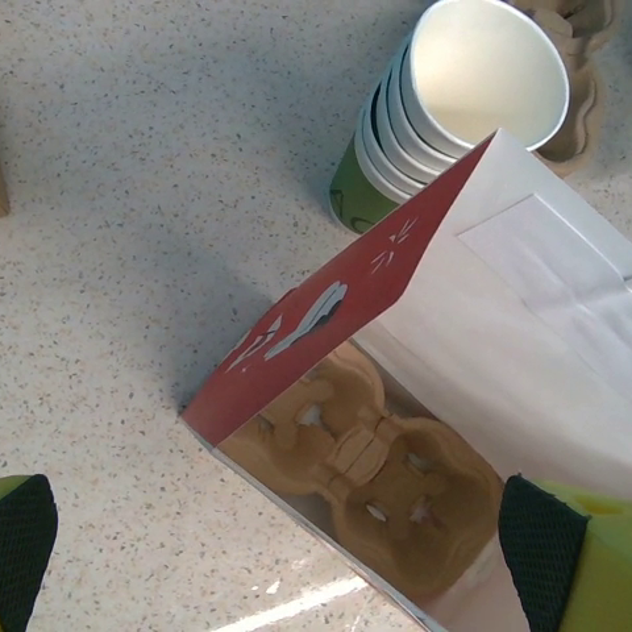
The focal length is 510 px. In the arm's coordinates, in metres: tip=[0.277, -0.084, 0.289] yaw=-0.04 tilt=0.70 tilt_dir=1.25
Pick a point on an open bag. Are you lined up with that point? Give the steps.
Open bag: at (560, 302)
Going straight down, the gripper lands at: (190, 440)
Gap right in the image ≈ 0.107 m
Gap up in the image ≈ 0.053 m
Image right, in the arm's axes = (cos(yaw), sin(yaw)) = (cos(-0.04), sin(-0.04)) = (0.999, -0.040)
Image up, in the arm's axes = (-sin(yaw), cos(yaw)) = (0.040, 0.999)
Move = gap right × image right + gap up × image up = 0.107 × (0.999, -0.040) + 0.053 × (0.040, 0.999) = (0.109, 0.049) m
Goal = tip + move = (0.277, -0.084) + (0.109, 0.049) = (0.386, -0.035) m
Distance to move = √(0.109² + 0.049²) = 0.120 m
Lined up (within 0.02 m)? 0.120 ≥ 0.02, so no
